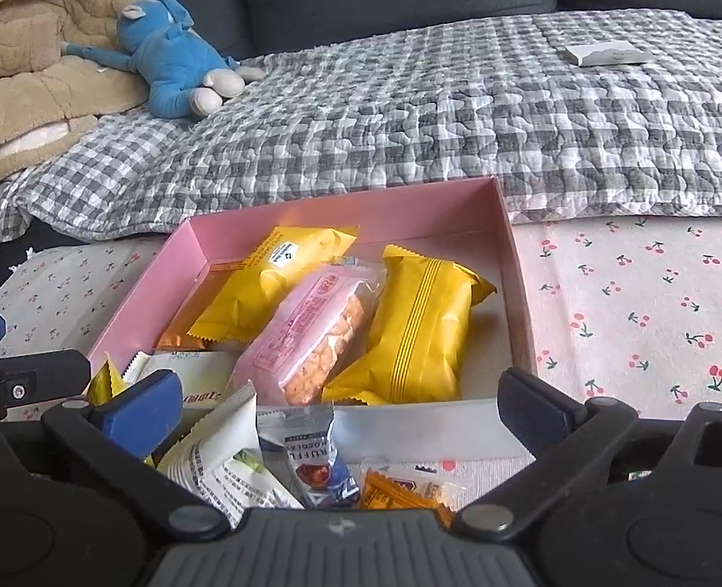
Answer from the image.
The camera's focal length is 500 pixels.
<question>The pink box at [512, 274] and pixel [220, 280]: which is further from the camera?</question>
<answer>Pixel [220, 280].</answer>
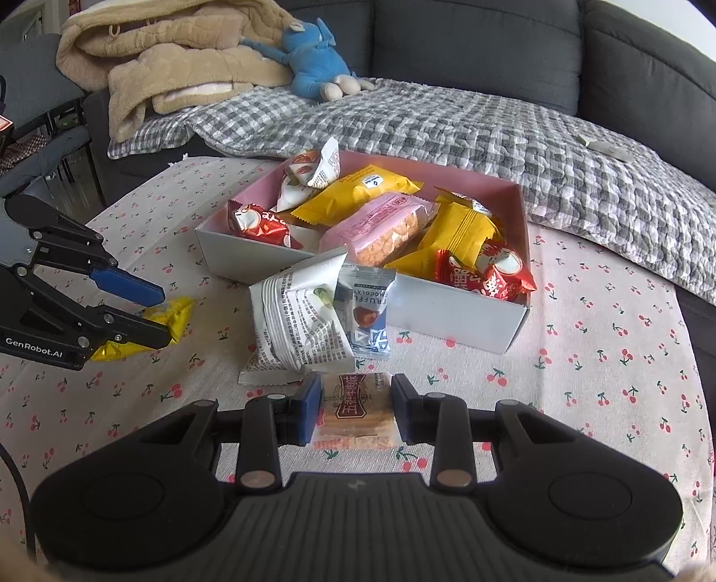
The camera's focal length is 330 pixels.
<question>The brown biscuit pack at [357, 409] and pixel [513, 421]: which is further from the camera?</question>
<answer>The brown biscuit pack at [357, 409].</answer>
